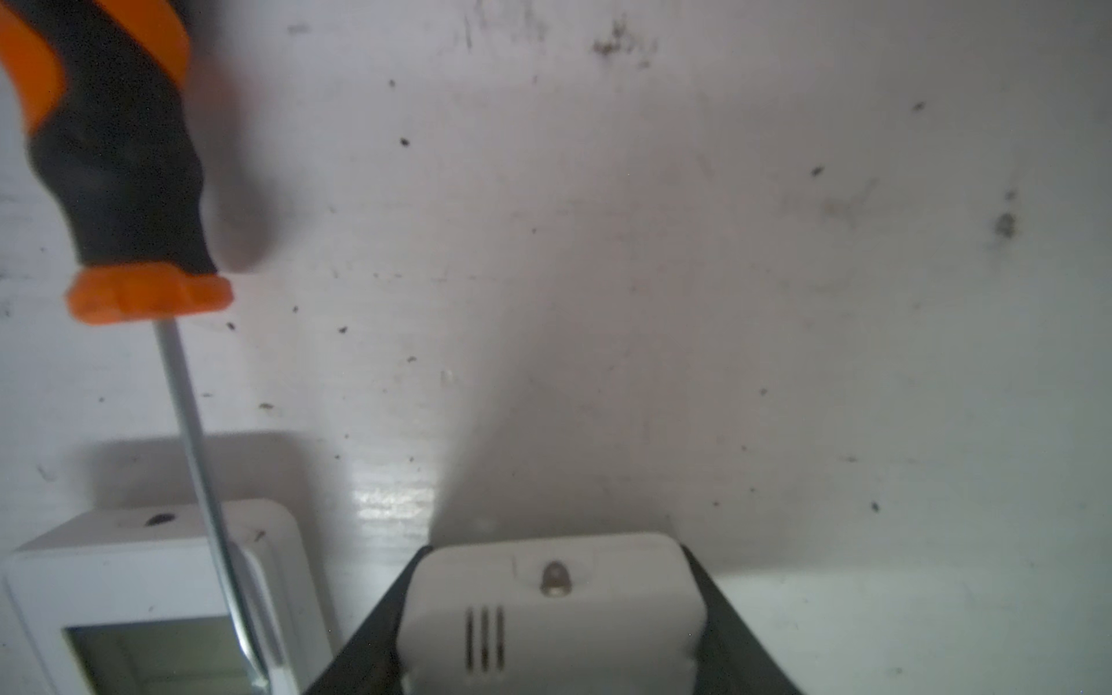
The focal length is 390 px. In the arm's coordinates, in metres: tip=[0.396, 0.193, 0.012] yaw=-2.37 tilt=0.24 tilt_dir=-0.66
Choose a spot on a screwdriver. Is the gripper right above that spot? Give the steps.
Screwdriver: pixel (94, 59)
Going straight down, the gripper lands at: (550, 560)
Gap right in the picture ≈ -0.063 m
Gap up in the picture ≈ 0.095 m
Picture right, in the arm's axes = (cos(yaw), sin(yaw)) = (cos(-2.37), sin(-2.37)) = (-0.717, -0.697)
Picture up, in the arm's axes = (-sin(yaw), cos(yaw)) = (0.697, -0.717)
Move = gap right * picture right + gap up * picture up = -0.063 * (-0.717, -0.697) + 0.095 * (0.697, -0.717) = (0.111, -0.024) m
Goal = tip + move = (0.396, 0.193) + (0.111, -0.024) = (0.507, 0.169) m
Length of the move = sqrt(0.111^2 + (-0.024)^2) = 0.114 m
Lined up (within 0.02 m)? 0.114 >= 0.02, so no
